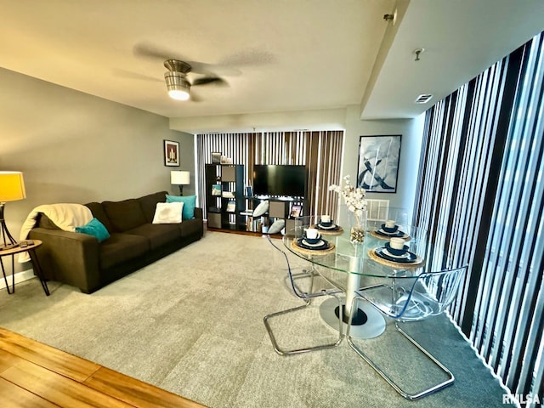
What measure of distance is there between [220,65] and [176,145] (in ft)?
11.0

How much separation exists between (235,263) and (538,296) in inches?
121

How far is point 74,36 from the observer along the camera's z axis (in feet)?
6.02

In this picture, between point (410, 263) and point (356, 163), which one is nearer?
point (410, 263)

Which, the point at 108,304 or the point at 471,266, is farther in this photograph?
the point at 108,304

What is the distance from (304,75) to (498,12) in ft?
5.59

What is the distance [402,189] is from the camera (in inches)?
146

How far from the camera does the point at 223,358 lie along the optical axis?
5.58 feet

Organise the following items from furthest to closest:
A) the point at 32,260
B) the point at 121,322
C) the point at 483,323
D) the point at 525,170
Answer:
the point at 32,260, the point at 121,322, the point at 483,323, the point at 525,170

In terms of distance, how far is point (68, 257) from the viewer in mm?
2445

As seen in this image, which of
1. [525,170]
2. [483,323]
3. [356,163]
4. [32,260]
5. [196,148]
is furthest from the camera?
[196,148]

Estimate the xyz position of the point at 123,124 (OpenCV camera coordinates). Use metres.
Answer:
(-2.66, -1.43, 3.92)

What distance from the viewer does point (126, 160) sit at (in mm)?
4016

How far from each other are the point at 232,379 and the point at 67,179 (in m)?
3.50

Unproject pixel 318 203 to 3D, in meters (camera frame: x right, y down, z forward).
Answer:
(1.09, -0.01, 5.14)

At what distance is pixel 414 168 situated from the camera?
366cm

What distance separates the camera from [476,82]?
81.1 inches

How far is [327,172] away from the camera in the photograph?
4.96 meters

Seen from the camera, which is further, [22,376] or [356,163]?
[356,163]

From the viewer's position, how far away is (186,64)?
2.25 metres

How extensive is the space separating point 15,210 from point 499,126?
16.5ft

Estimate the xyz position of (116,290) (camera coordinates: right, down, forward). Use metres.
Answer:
(-1.84, 1.02, 2.58)

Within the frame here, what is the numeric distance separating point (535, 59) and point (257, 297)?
2.95m
